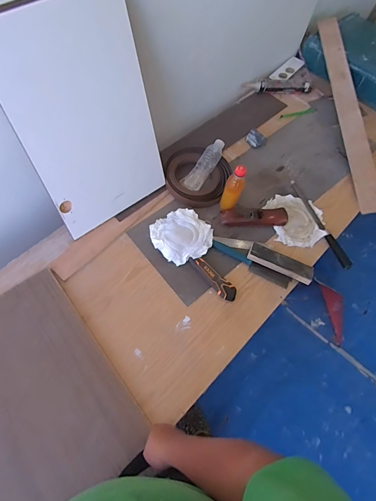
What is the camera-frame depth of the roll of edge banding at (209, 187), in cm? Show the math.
Edge pixels: (164, 172), (231, 172)
Actual span across the line of sight ~ 21.9 cm
Span in the image = 231 - 164 = 67 px
Focal length ~ 320 px
Distance from the camera = focal length * actual span / span in the image = 320 * 21.9 / 67 = 104.6 cm
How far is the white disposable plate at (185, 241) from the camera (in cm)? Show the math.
Edge pixels: (161, 253), (210, 224)
Actual span across the line of sight ~ 16.8 cm
Span in the image = sqrt((210 - 161)**2 + (253 - 224)**2) = 57 px
Distance from the camera = focal length * actual span / span in the image = 320 * 16.8 / 57 = 94.3 cm
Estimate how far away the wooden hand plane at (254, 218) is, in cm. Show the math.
Edge pixels: (220, 218), (288, 217)
Actual span across the line of sight ~ 20.7 cm
Span in the image = sqrt((288 - 220)**2 + (218 - 217)**2) = 68 px
Distance from the camera = focal length * actual span / span in the image = 320 * 20.7 / 68 = 97.4 cm
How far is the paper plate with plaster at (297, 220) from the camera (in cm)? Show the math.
Edge pixels: (262, 208), (318, 208)
Actual span across the line of sight ~ 17.3 cm
Span in the image = 318 - 262 = 56 px
Distance from the camera = focal length * actual span / span in the image = 320 * 17.3 / 56 = 98.9 cm
